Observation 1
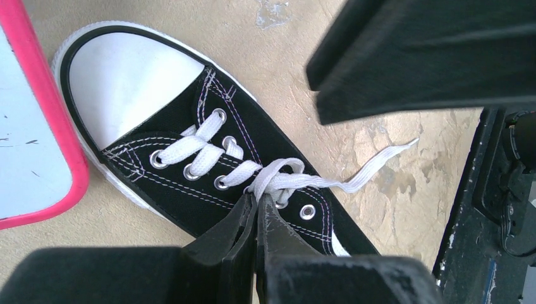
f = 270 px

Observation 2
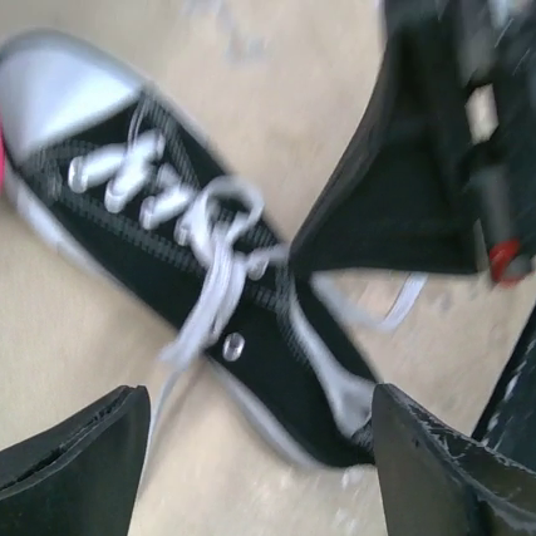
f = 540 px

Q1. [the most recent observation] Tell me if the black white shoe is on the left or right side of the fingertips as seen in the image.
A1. left

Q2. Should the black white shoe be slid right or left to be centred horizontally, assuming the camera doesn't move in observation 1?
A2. right

